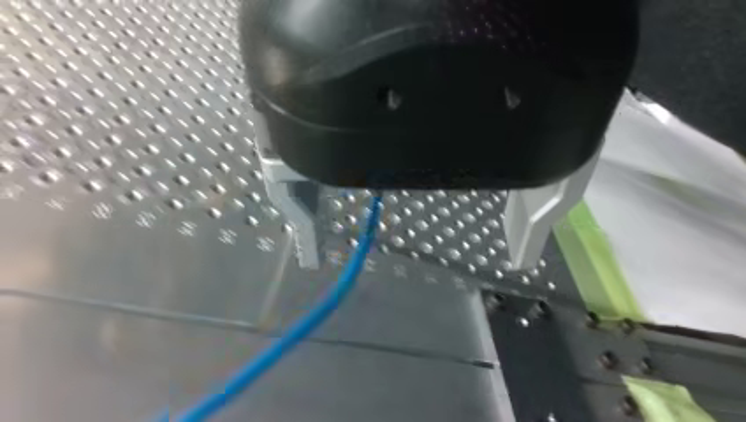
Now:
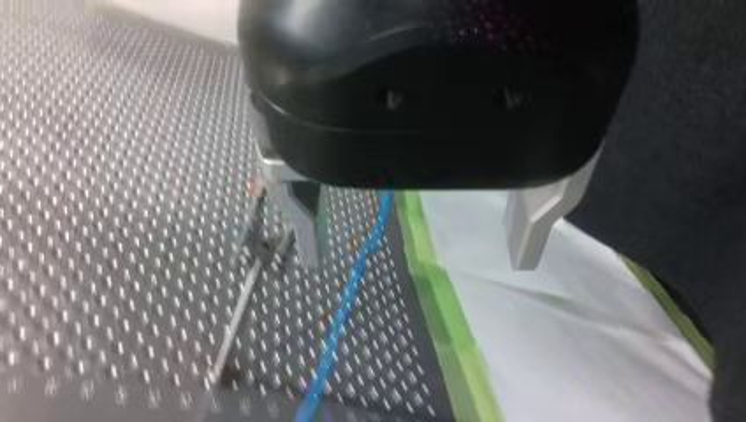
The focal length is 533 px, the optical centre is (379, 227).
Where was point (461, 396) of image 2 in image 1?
[585, 273]
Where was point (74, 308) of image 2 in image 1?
[125, 133]
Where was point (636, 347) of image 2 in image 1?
out of view
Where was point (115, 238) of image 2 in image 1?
[170, 67]
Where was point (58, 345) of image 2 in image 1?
[107, 169]
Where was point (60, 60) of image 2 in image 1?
out of view
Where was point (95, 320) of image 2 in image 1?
[151, 148]
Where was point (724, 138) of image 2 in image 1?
out of view
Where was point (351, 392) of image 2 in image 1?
[456, 256]
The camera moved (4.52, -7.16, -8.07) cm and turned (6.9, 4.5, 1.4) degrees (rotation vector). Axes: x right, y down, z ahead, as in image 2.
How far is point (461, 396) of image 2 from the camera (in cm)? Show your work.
Match in image 1: (585, 273)
Lens distortion: small
Corrected for the turn = (585, 273) rotated by (-6.9, -4.5, -1.4) degrees = (543, 332)
Parallax in x = 543 - 461 = 82 px
Pixels from centre = 543 - 379 = 164 px
Depth = (focal length * move right - pixels from centre * move ahead) / parallax = (533 * 4.52 - 164 * (-8.07)) / 82 = (2409.16 - (-1323.48)) / 82 = 3732.64 / 82 = 45.5 cm
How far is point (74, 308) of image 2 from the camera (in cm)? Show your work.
Match in image 1: (125, 133)
Lens distortion: small
Corrected for the turn = (125, 133) rotated by (-6.9, -4.5, -1.4) degrees = (74, 202)
Parallax in y = 202 - 308 = -106 px
Pixels from centre = 202 - 227 = -25 px
Depth = (focal length * move down - pixels from centre * move ahead) / parallax = (533 * (-7.16) - (-25) * (-8.07)) / (-106) = (-3816.28 - 201.75) / (-106) = -4018.03 / (-106) = 37.9 cm
